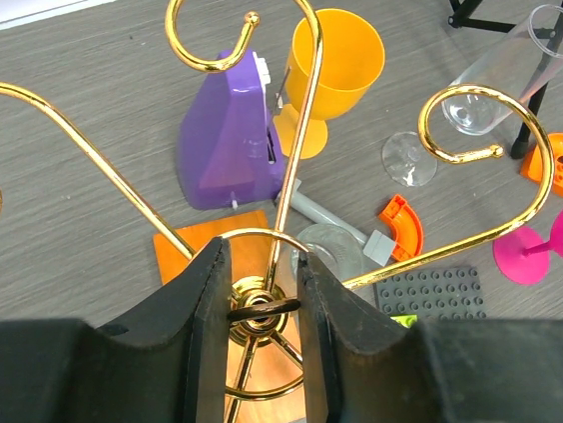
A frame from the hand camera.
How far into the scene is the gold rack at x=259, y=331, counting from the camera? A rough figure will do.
About 15 cm

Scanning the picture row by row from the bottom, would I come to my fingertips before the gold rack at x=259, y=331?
No

